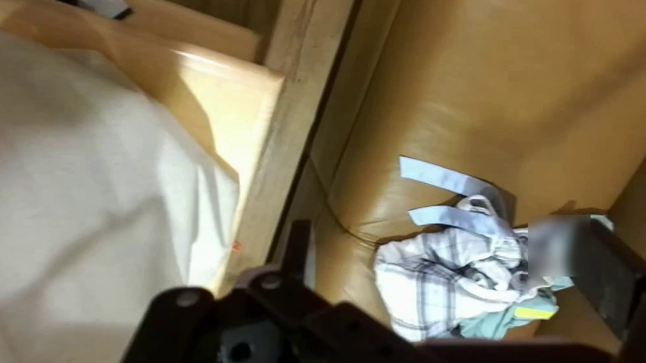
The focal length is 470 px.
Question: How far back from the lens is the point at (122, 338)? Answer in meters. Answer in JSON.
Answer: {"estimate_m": 0.436}

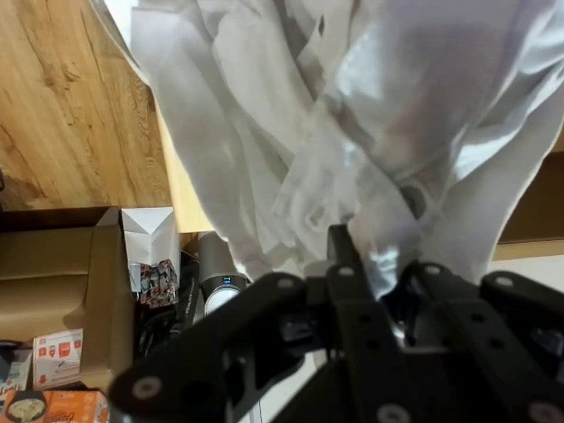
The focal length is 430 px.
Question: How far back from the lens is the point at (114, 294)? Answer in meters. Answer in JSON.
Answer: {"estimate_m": 1.627}

